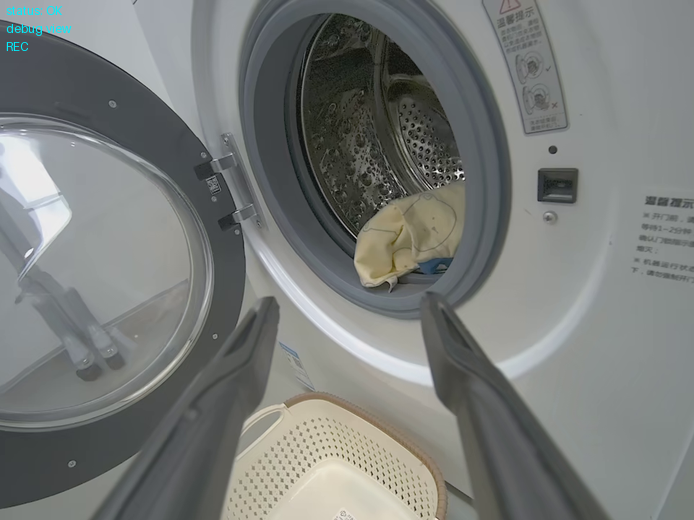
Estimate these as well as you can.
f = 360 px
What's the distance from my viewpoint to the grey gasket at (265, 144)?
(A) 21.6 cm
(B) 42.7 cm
(B) 42.7 cm
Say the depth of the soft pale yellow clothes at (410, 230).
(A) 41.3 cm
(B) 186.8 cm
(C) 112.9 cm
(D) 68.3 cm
(A) 41.3 cm
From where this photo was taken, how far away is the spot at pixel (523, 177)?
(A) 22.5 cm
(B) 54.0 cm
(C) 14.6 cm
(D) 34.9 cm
(A) 22.5 cm
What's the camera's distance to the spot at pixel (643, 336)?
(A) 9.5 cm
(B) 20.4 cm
(B) 20.4 cm
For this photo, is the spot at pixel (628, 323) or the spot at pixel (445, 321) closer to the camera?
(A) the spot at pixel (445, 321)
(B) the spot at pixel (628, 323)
(A) the spot at pixel (445, 321)
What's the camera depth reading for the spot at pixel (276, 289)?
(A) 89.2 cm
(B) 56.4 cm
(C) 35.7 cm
(B) 56.4 cm
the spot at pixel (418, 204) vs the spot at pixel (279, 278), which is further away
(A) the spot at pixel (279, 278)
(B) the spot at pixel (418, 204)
(A) the spot at pixel (279, 278)
